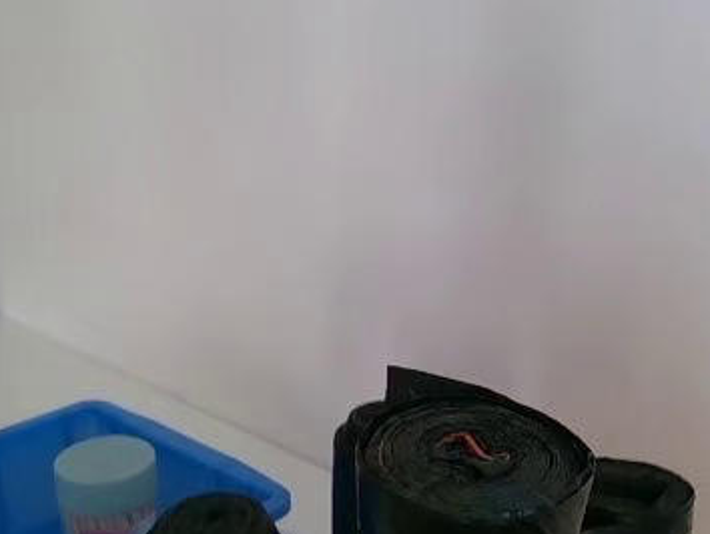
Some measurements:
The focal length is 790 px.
**Question:** Report the depth value at the jar. (in cm) Answer in JSON.
**Answer:** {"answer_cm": 40.0}

**Question:** What's the spatial distance between the surface at 309,229 and the surface at 227,187 in cm? Answer in JSON.
**Answer:** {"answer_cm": 8.0}

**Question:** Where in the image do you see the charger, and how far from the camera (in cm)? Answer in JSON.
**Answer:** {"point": null, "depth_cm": null}

